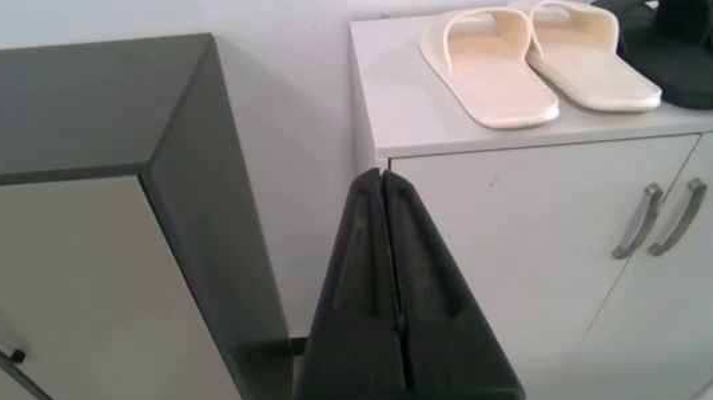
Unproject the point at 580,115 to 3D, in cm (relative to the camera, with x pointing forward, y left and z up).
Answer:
(39.0, -19.8, 7.5)

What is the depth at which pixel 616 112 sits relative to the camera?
1.279 ft

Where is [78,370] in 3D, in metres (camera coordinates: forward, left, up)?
(0.547, 0.359, -0.220)

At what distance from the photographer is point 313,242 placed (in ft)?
2.802

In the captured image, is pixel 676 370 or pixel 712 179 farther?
pixel 676 370

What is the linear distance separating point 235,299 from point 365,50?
383 millimetres

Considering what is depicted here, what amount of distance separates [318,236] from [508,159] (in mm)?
527

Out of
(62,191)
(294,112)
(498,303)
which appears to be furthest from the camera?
(294,112)

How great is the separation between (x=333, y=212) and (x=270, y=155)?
162 mm

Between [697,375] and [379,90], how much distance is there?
668 mm

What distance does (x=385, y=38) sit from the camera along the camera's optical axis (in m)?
0.574

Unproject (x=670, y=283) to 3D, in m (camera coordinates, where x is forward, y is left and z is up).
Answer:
(0.502, -0.360, -0.096)

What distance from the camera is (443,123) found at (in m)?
0.390

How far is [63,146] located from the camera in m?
0.400

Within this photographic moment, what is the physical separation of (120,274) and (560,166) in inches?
17.16

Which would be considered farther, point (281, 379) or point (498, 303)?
point (281, 379)

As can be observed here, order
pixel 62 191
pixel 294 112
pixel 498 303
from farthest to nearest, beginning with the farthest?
pixel 294 112 > pixel 498 303 > pixel 62 191

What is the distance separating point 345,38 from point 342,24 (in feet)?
0.063

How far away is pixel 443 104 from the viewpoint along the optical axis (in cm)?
41.7

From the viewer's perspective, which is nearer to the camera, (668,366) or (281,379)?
(668,366)

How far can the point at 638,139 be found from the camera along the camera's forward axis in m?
0.372

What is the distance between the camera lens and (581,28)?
0.482 meters

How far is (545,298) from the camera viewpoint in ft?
1.644
